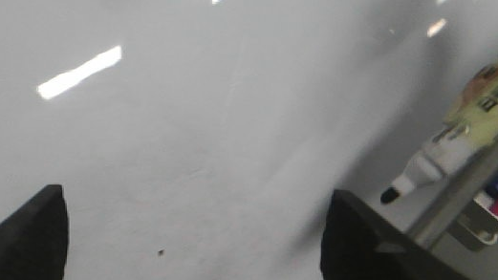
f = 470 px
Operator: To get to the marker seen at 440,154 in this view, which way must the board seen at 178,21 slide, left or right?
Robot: right
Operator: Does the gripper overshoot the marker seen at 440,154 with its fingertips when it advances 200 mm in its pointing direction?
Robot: Yep
